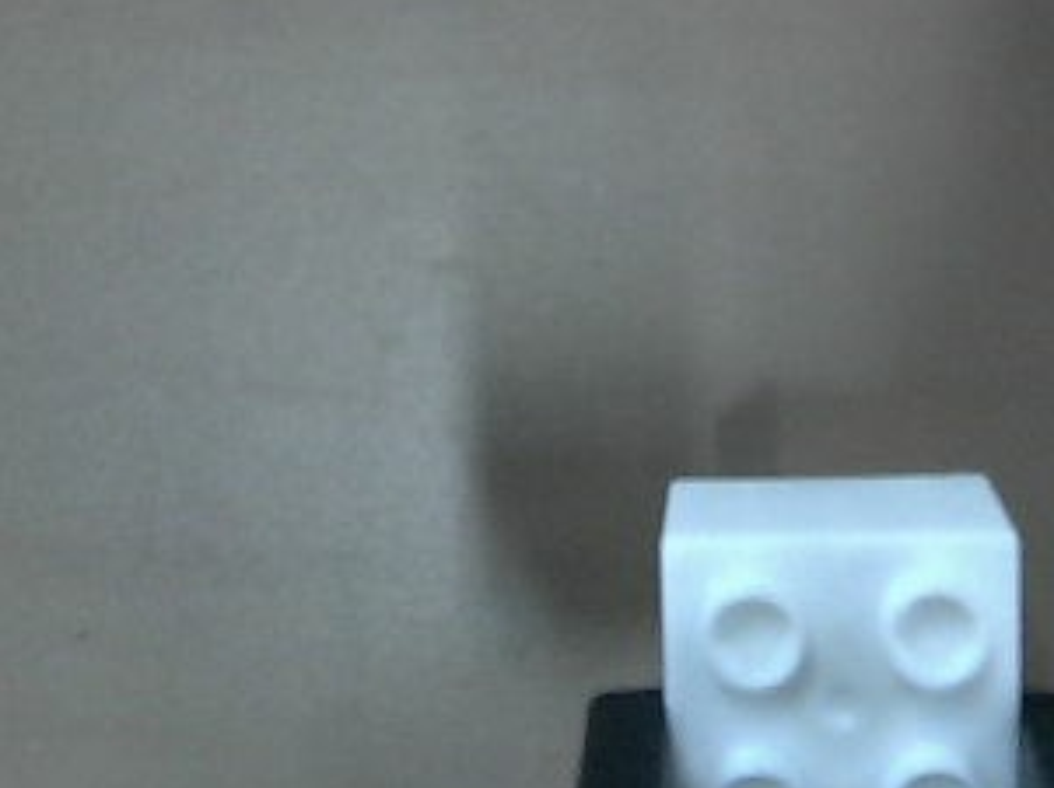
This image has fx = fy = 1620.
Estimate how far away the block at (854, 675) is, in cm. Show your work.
Real size ≈ 3.0 cm
Edges: (667, 675), (1020, 675)
Size in pixels = 1020 − 667 = 353 px
Depth = focal length × real size ÷ size in pixels = 1620 × 3.0 ÷ 353 = 13.8 cm
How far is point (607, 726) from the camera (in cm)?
14.1
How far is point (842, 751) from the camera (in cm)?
14.0
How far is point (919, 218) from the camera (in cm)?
17.6
